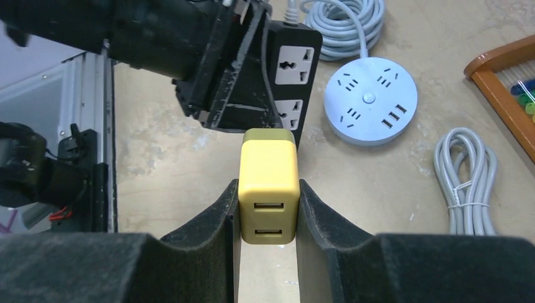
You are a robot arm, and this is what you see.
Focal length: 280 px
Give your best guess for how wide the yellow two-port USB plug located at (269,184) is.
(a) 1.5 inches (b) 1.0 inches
b
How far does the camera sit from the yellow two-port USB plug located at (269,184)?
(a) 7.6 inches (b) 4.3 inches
b
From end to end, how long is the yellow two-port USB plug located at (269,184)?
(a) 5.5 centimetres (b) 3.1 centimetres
a
